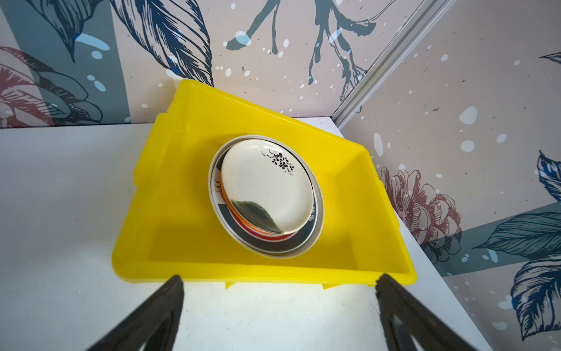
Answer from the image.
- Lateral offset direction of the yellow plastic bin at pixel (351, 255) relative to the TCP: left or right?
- My answer: right.
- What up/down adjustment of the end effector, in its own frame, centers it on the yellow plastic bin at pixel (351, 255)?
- Shift 0.209 m down.
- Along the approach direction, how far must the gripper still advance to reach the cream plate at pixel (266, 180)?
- 0.213 m in the pointing direction.
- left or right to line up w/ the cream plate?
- The answer is left.
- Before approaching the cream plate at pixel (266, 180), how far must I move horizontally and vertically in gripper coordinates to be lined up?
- It's 0.018 m left and 0.065 m down in the gripper's frame.
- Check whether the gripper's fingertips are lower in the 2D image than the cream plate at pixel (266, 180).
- Yes.
